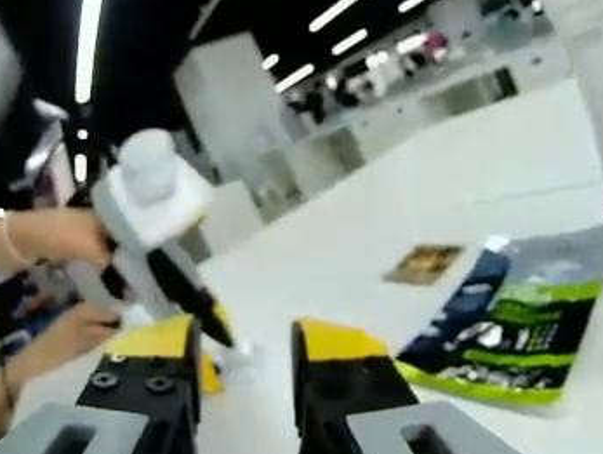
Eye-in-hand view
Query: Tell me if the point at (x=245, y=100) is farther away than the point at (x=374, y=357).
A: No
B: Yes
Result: B
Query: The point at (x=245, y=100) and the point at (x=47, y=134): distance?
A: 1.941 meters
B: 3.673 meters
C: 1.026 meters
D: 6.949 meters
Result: B
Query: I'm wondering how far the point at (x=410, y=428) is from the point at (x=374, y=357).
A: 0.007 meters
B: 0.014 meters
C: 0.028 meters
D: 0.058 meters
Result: C
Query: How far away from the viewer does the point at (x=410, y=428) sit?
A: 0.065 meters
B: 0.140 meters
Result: A
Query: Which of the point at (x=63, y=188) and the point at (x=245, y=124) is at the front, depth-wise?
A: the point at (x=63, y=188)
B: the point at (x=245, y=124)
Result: A
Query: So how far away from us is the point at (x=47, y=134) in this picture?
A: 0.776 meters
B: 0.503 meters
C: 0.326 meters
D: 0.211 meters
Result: A
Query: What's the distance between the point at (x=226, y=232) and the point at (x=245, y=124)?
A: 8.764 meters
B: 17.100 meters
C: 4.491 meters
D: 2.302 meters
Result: D
